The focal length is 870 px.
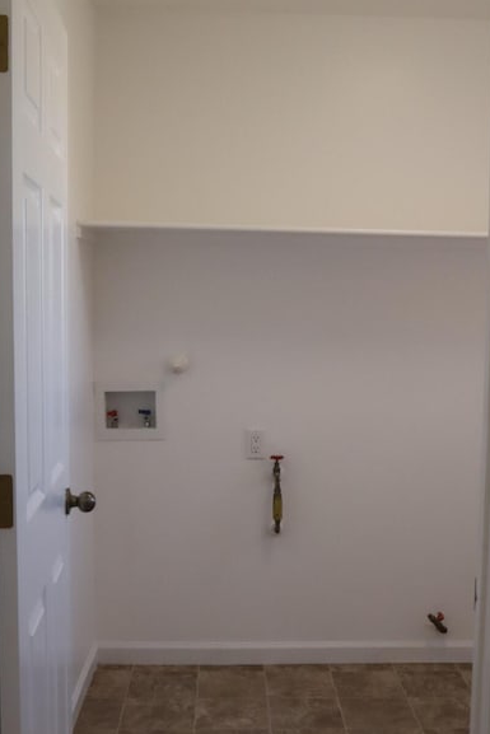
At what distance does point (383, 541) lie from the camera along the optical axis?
3.77 m

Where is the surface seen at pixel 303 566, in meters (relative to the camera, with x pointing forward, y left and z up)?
(3.76, -0.26, -0.87)

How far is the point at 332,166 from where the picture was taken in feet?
12.0

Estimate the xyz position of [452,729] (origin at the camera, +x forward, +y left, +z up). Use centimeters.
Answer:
(319, -78, -136)

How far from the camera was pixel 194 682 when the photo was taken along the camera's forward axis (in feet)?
11.7

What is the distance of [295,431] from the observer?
373 cm

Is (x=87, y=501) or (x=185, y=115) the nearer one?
(x=87, y=501)

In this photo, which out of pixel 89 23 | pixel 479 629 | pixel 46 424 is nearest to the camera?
pixel 479 629

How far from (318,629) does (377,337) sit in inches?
51.2

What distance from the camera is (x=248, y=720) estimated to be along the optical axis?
128 inches

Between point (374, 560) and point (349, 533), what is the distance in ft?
0.54

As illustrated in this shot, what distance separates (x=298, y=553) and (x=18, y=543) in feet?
7.59

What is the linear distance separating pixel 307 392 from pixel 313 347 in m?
0.19

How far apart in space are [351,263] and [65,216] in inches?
66.2

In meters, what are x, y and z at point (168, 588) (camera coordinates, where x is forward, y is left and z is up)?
(3.73, 0.33, -0.96)

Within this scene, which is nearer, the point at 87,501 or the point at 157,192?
the point at 87,501

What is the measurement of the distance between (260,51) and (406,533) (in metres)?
2.13

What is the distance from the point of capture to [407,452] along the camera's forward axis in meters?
3.76

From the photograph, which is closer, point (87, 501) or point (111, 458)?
point (87, 501)

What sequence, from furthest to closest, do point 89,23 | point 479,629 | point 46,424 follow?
point 89,23 → point 46,424 → point 479,629

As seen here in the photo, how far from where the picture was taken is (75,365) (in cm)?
321

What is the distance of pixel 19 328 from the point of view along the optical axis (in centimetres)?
167

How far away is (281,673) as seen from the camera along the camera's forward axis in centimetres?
366
